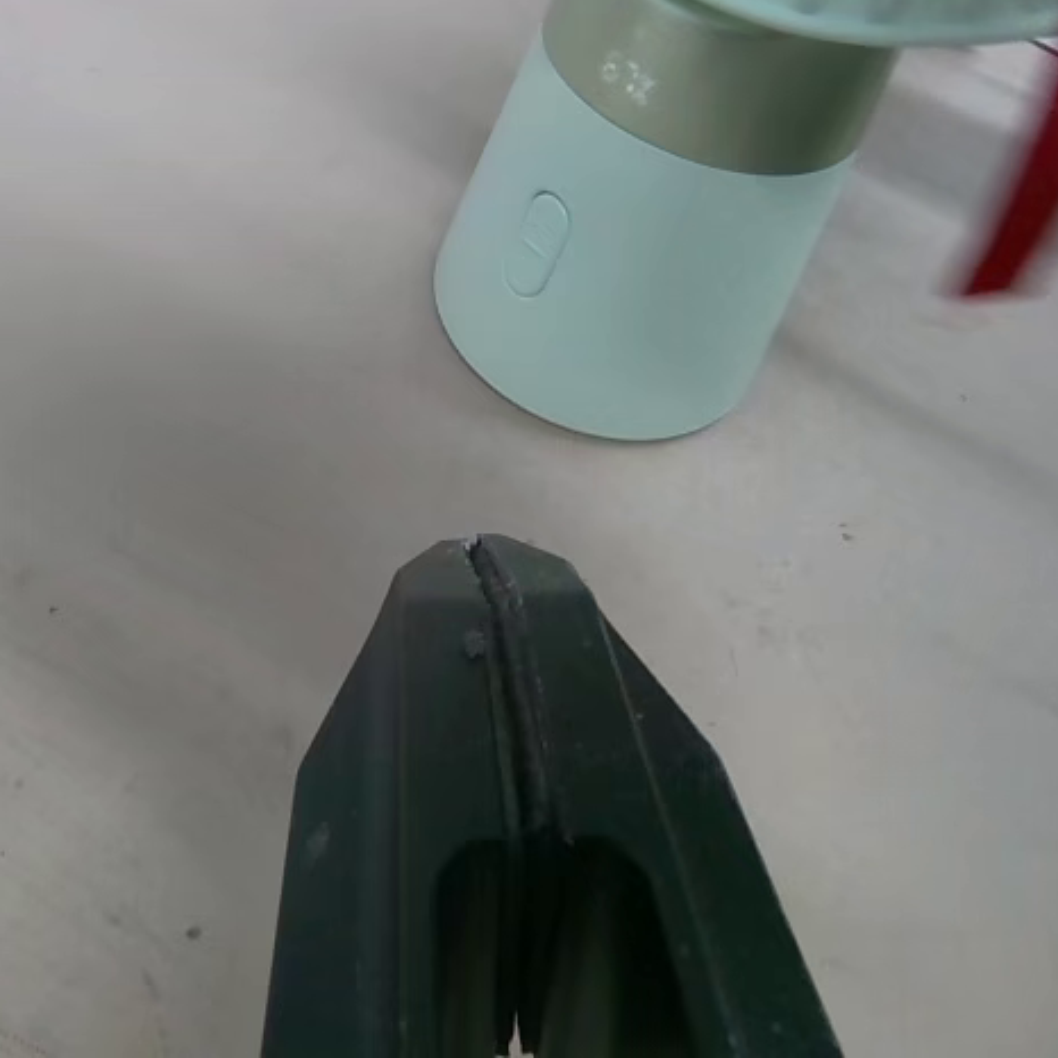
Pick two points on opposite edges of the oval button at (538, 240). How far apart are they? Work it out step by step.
Real size ≈ 2.0 cm
Opposite edges: (517, 295), (555, 197)
Size in pixels = sqrt((555 - 517)^2 + (295 - 197)^2) = 105 px
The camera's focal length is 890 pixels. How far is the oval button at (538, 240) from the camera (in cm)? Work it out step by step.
Distance from the camera = focal length * real size / size in pixels = 890 * 2.0 / 105 = 17.0 cm
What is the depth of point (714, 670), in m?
0.158
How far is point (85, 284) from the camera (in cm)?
18.4
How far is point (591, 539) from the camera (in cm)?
17.1
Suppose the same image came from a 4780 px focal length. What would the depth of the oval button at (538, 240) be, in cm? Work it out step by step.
Distance from the camera = focal length * real size / size in pixels = 4780 * 2.0 / 105 = 91.0 cm
